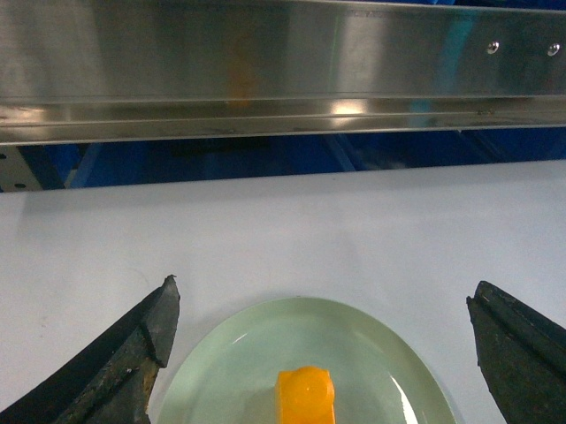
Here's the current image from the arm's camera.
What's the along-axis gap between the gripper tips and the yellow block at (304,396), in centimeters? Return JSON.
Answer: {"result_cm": 4.0}
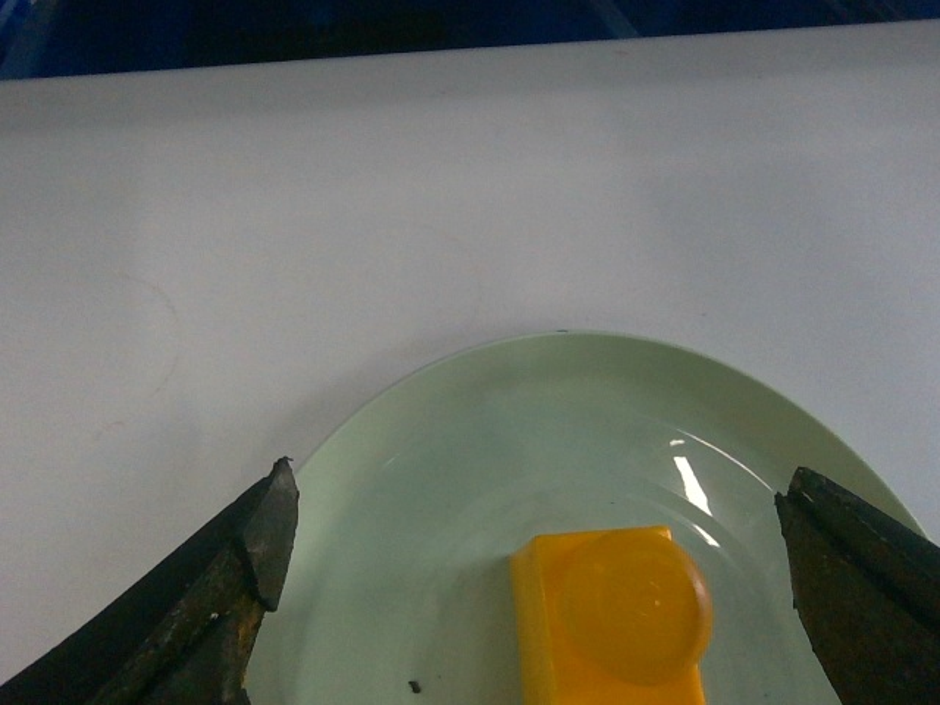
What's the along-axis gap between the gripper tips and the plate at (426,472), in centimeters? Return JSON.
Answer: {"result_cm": 5.3}
